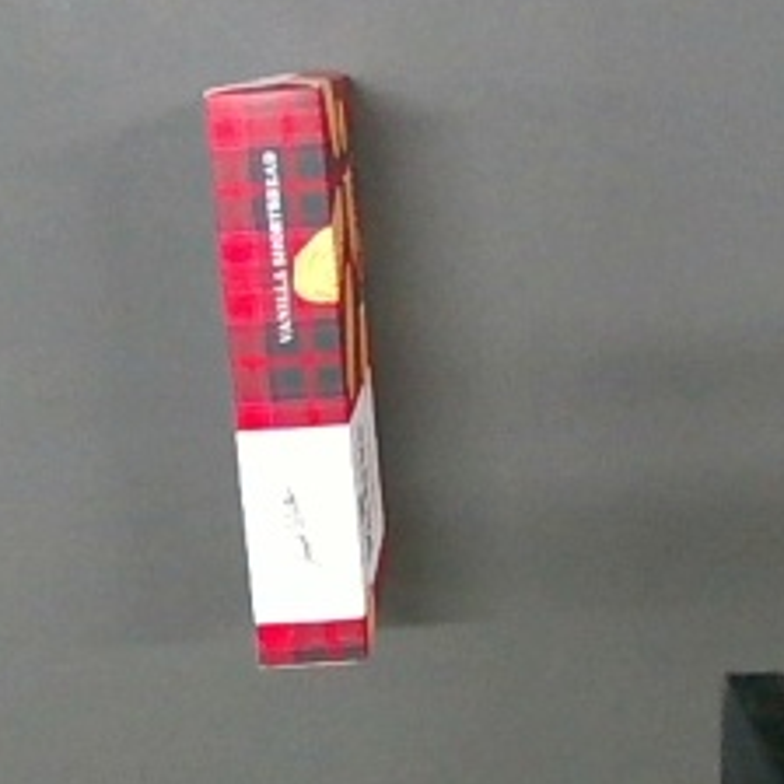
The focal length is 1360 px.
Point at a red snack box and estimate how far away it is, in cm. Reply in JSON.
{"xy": [285, 197], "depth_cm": 47.2}
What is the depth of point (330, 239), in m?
0.487
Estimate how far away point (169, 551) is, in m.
0.574
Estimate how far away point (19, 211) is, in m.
0.548
